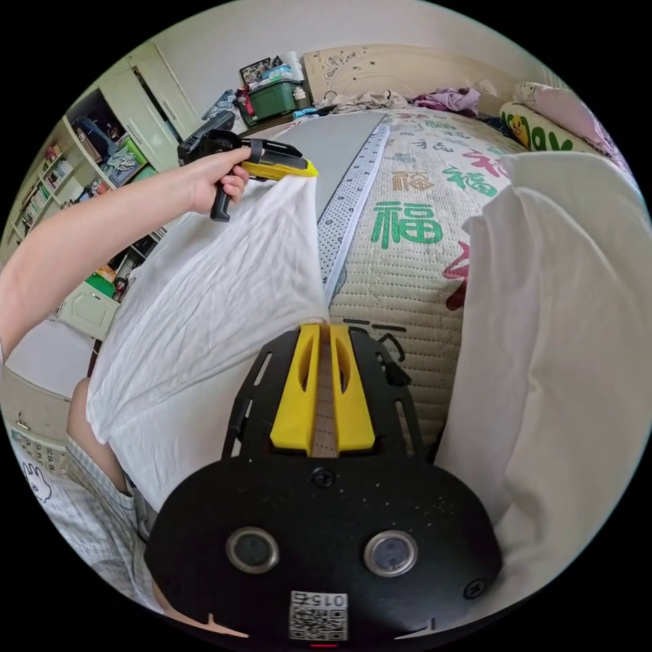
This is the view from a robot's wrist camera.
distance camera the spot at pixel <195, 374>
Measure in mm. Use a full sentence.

The z-distance from the camera to the spot at pixel <195, 374> is 194 mm.

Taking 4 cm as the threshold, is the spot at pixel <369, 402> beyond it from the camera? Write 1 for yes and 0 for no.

1

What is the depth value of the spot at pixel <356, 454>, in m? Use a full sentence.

Relative to the camera, the spot at pixel <356, 454> sits at a depth of 0.057 m.

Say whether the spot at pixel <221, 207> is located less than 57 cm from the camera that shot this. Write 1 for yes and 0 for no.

1

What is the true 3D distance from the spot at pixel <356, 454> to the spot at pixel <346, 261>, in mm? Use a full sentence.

The direct distance between the spot at pixel <356, 454> and the spot at pixel <346, 261> works out to 214 mm.

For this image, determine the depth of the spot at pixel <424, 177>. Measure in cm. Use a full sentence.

The estimated depth of the spot at pixel <424, 177> from the camera is 27.0 cm.

